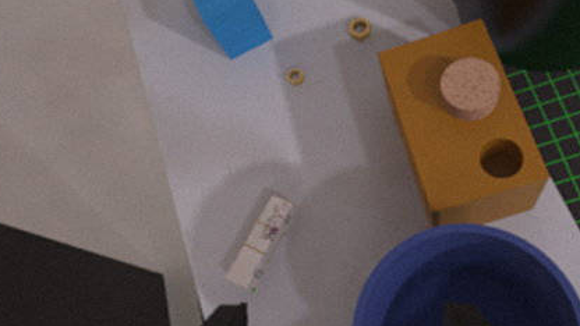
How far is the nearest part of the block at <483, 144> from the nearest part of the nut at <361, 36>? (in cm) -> about 5 cm
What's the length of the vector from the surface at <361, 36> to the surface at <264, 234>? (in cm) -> about 14 cm
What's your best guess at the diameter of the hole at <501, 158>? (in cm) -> about 2 cm
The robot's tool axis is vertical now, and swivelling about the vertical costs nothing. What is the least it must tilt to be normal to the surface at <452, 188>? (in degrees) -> about 0°
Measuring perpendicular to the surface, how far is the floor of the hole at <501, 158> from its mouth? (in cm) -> about 2 cm
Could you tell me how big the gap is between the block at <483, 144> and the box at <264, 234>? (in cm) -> about 7 cm
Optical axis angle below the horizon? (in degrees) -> about 65°
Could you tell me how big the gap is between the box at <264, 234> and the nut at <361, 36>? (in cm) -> about 11 cm
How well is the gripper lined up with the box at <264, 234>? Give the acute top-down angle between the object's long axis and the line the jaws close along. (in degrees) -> about 61°
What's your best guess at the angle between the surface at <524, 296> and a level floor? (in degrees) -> about 82°
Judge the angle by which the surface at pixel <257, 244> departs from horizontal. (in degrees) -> about 0°
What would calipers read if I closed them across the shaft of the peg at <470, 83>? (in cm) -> about 3 cm
